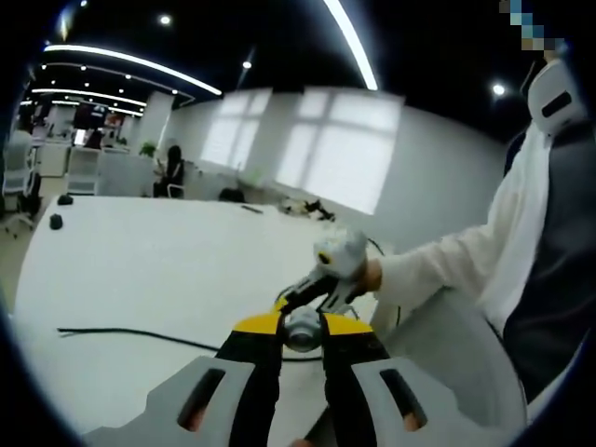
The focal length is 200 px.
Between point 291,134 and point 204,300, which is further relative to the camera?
point 291,134

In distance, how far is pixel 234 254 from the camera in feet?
2.15

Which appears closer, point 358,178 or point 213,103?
point 358,178

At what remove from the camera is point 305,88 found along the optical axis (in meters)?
2.65

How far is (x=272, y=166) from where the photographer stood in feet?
9.69

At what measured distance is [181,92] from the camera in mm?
3506

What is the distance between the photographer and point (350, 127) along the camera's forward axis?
7.880ft

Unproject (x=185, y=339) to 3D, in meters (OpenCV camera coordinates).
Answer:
(-0.199, 0.198, 0.257)

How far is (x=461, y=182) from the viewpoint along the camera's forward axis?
5.869ft

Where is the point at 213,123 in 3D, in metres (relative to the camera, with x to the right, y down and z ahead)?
(-1.884, -2.211, 3.581)

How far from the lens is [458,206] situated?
182.8 centimetres

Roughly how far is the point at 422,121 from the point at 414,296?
263.4 centimetres

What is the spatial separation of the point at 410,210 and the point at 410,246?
435 mm

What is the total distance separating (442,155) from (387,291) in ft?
8.12

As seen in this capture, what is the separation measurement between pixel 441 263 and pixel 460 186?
7.759ft

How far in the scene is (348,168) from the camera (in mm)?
2452

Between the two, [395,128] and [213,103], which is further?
[213,103]

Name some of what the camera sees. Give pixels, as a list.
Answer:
- cable gland [304,328]
